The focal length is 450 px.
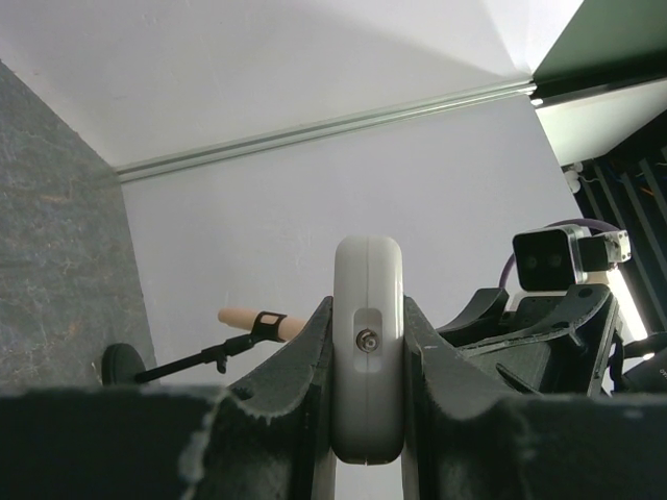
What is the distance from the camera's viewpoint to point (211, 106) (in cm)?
83.3

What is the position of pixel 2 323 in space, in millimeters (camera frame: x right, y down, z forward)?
(-310, 69, 450)

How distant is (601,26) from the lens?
1.257m

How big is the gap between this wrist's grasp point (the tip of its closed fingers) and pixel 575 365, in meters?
0.133

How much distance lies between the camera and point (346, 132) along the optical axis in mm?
1001

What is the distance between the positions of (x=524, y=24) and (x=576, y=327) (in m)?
0.835

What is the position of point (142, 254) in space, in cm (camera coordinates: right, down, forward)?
(-36.8, 0.9, 90.8)

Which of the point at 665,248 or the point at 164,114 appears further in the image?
the point at 665,248

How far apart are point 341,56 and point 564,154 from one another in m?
1.775

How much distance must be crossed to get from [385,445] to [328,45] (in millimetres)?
768

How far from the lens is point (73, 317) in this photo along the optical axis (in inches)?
23.00

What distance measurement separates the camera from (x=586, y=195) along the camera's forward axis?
2.517 metres

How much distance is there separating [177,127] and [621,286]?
253.1 cm

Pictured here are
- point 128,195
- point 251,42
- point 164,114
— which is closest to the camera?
point 251,42

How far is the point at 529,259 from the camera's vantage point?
11.68 inches

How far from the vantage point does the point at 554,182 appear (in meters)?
0.985

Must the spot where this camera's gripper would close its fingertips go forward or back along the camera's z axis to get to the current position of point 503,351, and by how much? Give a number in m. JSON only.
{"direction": "forward", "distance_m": 0.047}

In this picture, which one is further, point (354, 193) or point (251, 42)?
point (354, 193)

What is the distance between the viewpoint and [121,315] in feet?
2.399

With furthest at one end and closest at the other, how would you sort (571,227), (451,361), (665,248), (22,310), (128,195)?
(665,248)
(128,195)
(22,310)
(571,227)
(451,361)

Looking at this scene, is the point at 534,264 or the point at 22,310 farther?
the point at 22,310

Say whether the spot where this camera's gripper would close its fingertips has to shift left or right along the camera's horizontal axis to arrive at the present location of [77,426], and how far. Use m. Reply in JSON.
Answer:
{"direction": "left", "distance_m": 0.031}

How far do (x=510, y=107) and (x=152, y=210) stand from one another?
2.718 ft

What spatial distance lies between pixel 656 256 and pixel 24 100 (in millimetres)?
2646

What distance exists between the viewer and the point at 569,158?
7.389ft

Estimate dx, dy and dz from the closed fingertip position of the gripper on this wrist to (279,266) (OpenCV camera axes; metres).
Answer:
(-0.117, 0.013, 0.772)

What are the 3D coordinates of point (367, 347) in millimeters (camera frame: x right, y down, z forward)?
(8, 23, 105)
